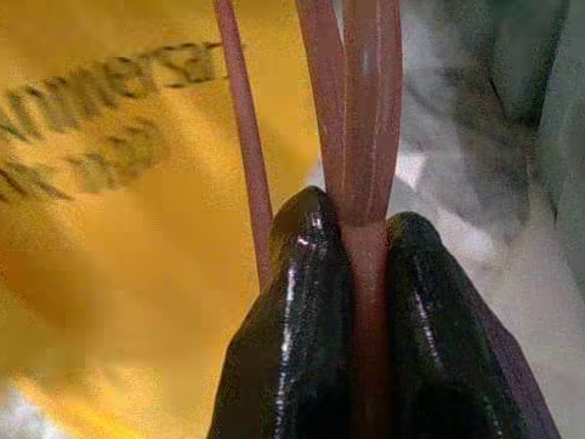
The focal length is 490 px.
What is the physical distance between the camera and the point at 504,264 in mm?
886

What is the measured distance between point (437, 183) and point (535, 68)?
28.4 centimetres

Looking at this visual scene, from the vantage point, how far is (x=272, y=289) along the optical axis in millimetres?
68

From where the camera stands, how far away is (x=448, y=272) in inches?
2.84

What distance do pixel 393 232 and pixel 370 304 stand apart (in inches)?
0.56

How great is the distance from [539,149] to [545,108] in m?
0.109

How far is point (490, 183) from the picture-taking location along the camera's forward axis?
3.253 feet

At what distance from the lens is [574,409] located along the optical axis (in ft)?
2.428

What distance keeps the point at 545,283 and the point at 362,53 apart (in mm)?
914

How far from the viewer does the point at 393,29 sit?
0.073 m

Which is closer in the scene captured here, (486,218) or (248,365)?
(248,365)

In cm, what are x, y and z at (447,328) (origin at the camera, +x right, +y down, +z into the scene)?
(2.1, 1.4, 6.4)

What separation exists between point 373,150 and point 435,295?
0.024 meters

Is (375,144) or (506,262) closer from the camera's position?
(375,144)

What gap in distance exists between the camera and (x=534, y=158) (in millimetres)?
1012

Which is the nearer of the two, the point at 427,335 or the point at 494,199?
the point at 427,335

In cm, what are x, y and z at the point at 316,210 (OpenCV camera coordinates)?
(0.4, -0.1, 7.9)

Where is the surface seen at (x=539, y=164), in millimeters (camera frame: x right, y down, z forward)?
(504, -112, 967)

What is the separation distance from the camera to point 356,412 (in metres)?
0.066

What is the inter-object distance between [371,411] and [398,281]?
19 mm

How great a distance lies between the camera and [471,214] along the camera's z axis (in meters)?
0.956
